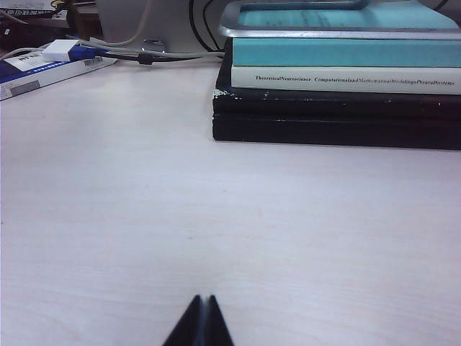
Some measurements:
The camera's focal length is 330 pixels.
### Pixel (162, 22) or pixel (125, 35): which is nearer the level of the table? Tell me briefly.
It's pixel (125, 35).

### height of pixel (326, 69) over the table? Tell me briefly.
Its height is 6.9 cm.

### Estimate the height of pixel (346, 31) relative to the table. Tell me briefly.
It's 10.2 cm up.

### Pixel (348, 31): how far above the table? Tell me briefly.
It's 10.2 cm up.

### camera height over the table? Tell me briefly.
It's 20.1 cm up.

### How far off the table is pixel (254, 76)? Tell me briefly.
It's 6.1 cm up.

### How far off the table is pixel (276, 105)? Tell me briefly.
Its height is 4.0 cm.

